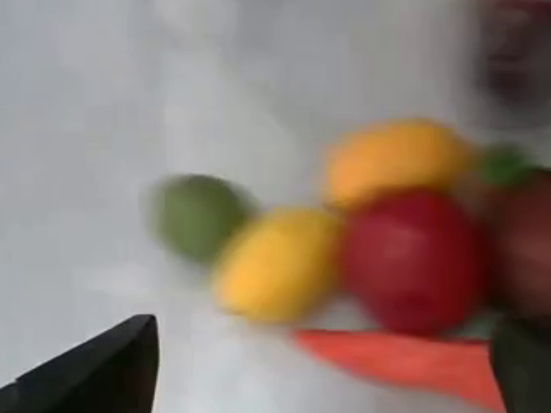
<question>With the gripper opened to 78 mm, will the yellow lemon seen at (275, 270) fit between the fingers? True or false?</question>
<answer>true</answer>
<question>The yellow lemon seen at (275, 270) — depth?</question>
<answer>246 mm</answer>
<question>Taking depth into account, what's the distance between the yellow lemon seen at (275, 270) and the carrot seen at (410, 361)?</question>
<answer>74 mm</answer>
